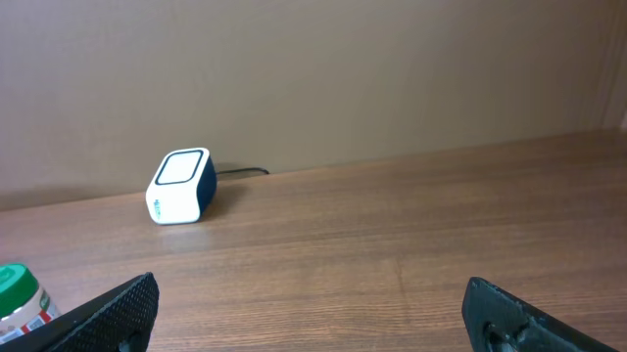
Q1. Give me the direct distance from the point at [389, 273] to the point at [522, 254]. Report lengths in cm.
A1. roughly 14.6 centimetres

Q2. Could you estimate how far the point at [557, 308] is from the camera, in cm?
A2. roughly 28.0 centimetres

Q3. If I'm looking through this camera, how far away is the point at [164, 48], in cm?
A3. roughly 54.6 centimetres

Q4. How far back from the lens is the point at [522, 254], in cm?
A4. roughly 34.4 centimetres

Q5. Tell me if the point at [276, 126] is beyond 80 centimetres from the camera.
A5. no

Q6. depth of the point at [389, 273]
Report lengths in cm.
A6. roughly 35.1 centimetres

